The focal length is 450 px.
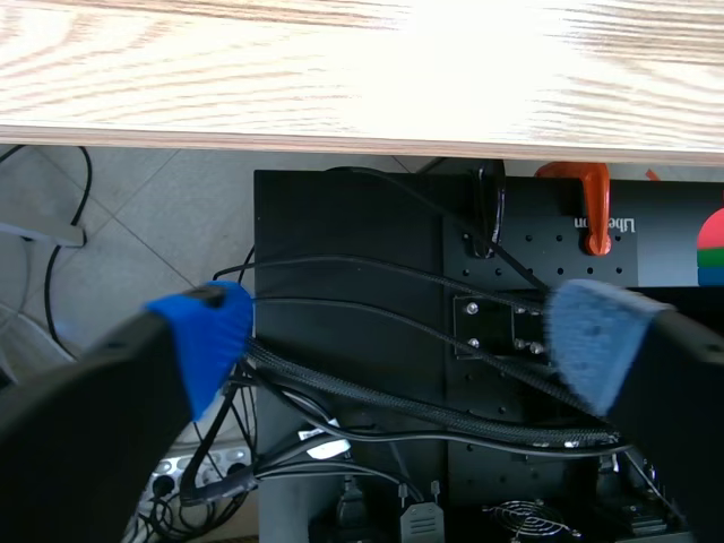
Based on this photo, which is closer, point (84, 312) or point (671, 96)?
point (671, 96)

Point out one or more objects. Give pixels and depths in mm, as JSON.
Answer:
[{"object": "black panel", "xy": [396, 360], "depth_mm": 382}]

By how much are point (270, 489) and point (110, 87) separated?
12.76 inches

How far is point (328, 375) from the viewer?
35.2 cm

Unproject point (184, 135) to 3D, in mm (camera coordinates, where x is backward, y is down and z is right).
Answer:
(-137, -45, -56)

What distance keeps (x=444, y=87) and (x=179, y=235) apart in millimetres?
821

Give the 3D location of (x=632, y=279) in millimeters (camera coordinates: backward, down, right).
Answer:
(-410, -1, 249)

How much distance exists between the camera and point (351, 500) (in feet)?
1.153

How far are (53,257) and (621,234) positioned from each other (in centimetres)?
92.8

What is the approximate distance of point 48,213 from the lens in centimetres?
83.5

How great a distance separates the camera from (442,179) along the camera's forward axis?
392 millimetres

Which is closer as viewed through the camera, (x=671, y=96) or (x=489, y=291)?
(x=671, y=96)

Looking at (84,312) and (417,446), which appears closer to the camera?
(417,446)

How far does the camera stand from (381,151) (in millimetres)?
156

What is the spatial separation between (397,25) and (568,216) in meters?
0.307

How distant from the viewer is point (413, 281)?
0.386 meters

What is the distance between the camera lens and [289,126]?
0.141m

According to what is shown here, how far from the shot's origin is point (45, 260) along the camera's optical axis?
83.2 centimetres
